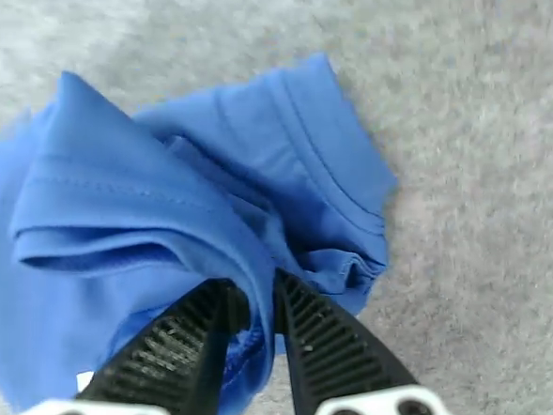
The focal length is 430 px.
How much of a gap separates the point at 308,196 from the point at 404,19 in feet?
0.253

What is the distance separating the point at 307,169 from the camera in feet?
0.532

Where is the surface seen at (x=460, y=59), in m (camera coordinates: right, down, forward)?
(0.072, -0.058, 0.169)

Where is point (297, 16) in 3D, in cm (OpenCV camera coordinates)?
(0.8, -7.2, 16.3)

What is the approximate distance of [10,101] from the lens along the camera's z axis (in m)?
0.167

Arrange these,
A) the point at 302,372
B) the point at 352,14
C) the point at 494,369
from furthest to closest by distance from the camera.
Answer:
the point at 494,369 → the point at 352,14 → the point at 302,372

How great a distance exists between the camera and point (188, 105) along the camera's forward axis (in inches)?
6.18

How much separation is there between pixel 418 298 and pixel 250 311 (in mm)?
104

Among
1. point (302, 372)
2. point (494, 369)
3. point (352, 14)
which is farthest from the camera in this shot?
point (494, 369)

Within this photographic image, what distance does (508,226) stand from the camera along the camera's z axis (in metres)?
0.186

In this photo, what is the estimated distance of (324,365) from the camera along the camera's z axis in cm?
8.7

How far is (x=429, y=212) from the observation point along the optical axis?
0.184 m

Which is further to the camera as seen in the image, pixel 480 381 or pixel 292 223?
pixel 480 381

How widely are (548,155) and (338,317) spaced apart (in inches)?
5.34

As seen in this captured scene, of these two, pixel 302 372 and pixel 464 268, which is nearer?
pixel 302 372

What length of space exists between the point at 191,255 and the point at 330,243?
2.57 inches

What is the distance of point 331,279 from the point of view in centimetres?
16.3

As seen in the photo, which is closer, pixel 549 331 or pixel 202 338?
pixel 202 338

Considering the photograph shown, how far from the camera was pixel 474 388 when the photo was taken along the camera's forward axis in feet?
0.681

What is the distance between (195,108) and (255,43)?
35 mm

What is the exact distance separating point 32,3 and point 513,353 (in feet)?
0.830

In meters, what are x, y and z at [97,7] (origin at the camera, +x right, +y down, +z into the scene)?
(-0.067, -0.075, 0.160)

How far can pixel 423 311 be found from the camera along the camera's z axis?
19.5 cm
